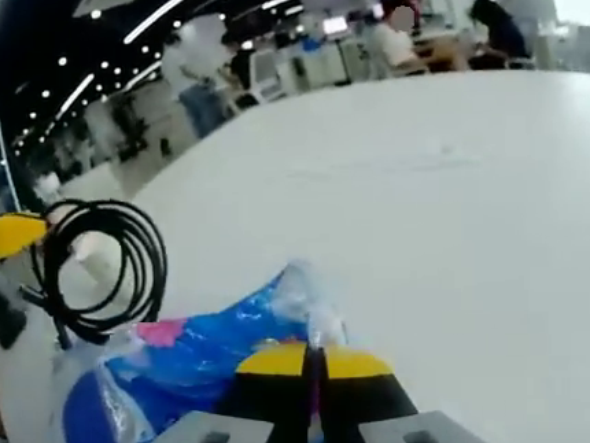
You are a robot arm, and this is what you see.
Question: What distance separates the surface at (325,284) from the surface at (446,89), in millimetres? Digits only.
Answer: 602

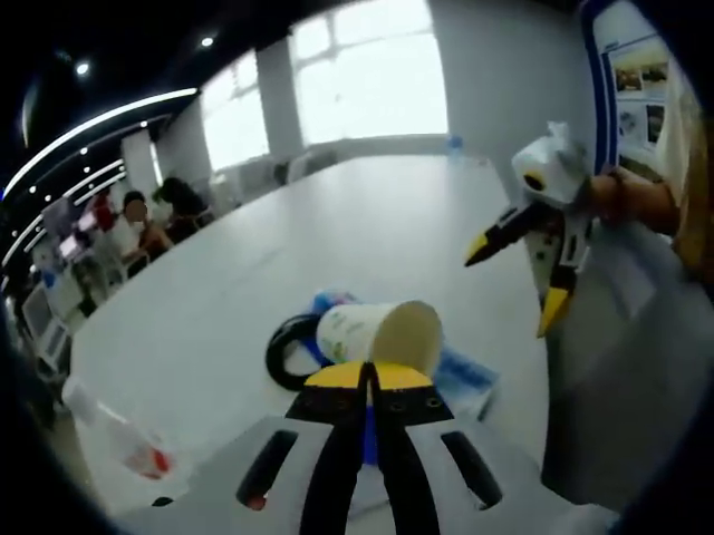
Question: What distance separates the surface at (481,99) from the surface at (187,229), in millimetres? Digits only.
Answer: 3206

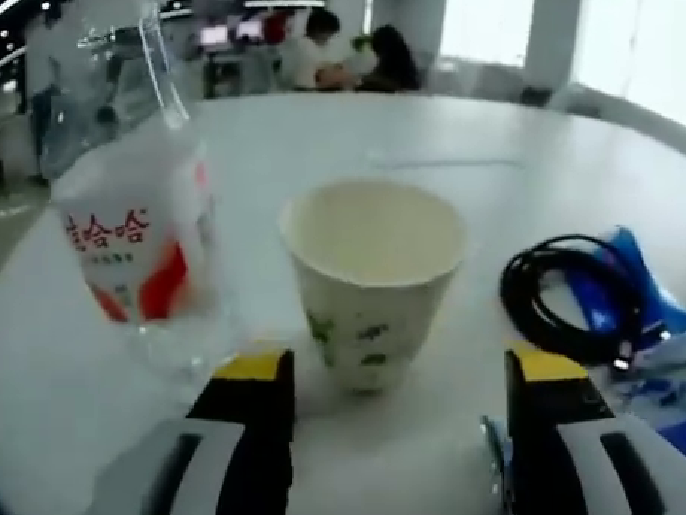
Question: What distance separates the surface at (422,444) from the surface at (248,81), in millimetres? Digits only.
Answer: 2920

